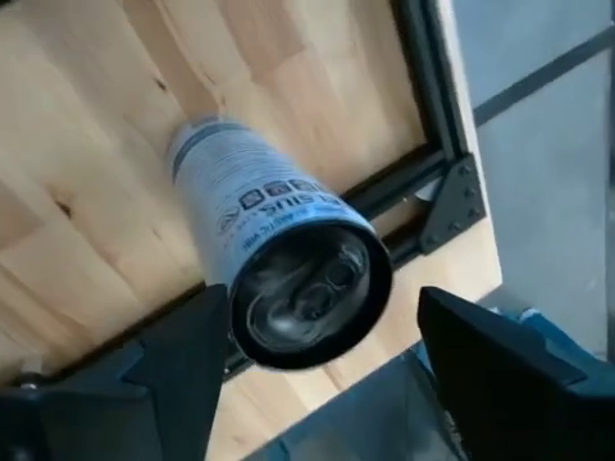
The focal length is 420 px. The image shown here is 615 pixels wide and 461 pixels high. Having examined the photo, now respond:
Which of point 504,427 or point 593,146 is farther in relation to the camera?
point 593,146

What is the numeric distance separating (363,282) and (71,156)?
0.181m

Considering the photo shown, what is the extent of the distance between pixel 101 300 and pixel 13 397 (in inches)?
10.05

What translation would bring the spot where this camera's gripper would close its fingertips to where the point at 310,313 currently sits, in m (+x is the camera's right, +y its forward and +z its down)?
(-0.006, 0.021, 0.007)

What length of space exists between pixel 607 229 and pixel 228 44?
90.53 inches

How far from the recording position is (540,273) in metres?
1.921

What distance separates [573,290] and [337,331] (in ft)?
7.760

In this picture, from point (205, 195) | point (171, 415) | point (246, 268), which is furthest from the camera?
point (205, 195)

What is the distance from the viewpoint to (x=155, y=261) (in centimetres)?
26.7

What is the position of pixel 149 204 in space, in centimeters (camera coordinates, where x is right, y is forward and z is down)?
(-9.7, 25.0, -1.6)

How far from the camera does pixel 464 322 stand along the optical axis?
0.083 metres

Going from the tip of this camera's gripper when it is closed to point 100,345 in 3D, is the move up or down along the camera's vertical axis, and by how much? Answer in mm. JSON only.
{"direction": "down", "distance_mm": 59}

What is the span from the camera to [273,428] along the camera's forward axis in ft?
1.221

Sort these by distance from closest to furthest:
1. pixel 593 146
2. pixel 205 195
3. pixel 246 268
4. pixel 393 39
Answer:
pixel 246 268, pixel 205 195, pixel 393 39, pixel 593 146

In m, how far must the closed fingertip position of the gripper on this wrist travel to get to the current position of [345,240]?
0.024

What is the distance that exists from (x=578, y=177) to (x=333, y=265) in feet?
6.518

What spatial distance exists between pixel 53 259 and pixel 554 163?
1.832m

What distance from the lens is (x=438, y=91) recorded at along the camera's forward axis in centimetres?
28.0

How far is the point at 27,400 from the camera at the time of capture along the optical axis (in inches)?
1.31

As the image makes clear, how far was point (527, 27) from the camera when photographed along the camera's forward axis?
4.432 ft

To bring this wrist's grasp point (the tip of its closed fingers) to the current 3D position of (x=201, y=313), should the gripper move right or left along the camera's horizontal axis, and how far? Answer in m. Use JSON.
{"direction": "left", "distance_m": 0.028}

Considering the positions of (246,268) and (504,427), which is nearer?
(504,427)

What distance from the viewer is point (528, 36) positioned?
136.7 centimetres

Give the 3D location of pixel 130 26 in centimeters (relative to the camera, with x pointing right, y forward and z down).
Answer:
(-9.1, 20.8, -10.4)

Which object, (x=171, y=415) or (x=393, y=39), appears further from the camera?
(x=393, y=39)

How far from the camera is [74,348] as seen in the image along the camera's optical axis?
26.9 centimetres

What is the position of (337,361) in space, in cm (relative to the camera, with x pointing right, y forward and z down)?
(2.6, 36.7, 11.6)
